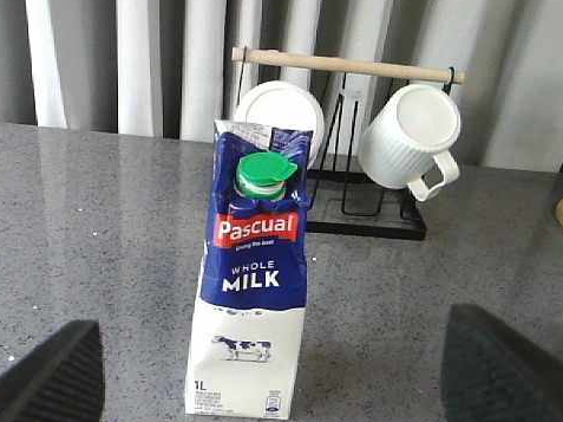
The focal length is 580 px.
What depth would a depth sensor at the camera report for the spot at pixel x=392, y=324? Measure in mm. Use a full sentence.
Seen from the camera, the spot at pixel x=392, y=324 lies at a depth of 531 mm.
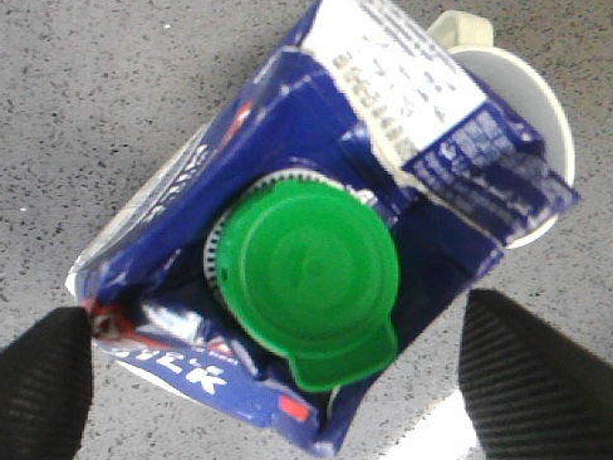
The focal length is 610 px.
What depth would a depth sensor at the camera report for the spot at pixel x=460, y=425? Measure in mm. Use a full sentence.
Seen from the camera, the spot at pixel x=460, y=425 lies at a depth of 340 mm.
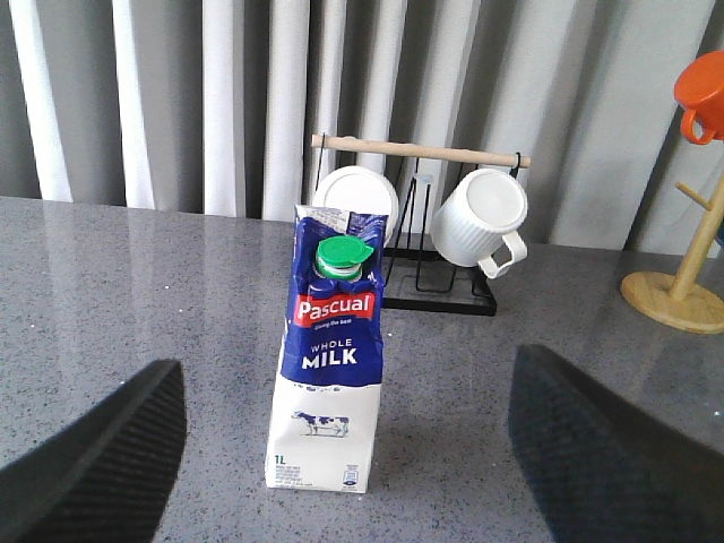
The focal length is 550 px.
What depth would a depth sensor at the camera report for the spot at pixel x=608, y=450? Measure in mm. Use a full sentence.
Seen from the camera, the spot at pixel x=608, y=450 lies at a depth of 77 mm.
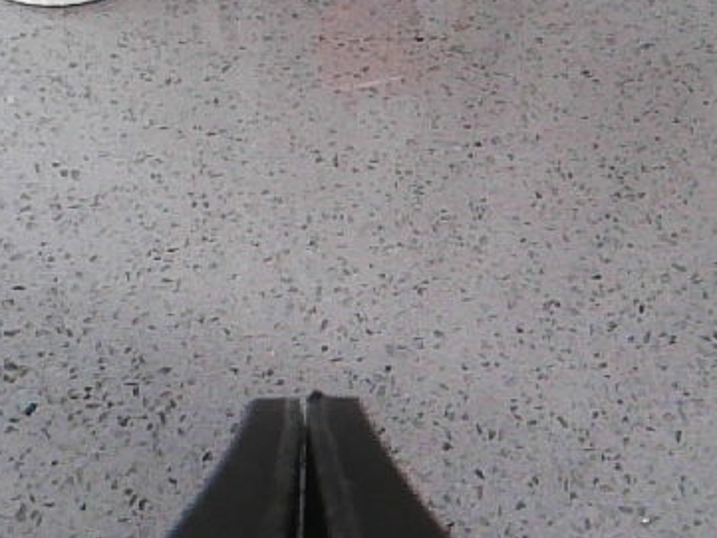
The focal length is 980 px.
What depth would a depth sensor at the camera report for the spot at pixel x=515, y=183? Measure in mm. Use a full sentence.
Seen from the camera, the spot at pixel x=515, y=183 lies at a depth of 314 mm.
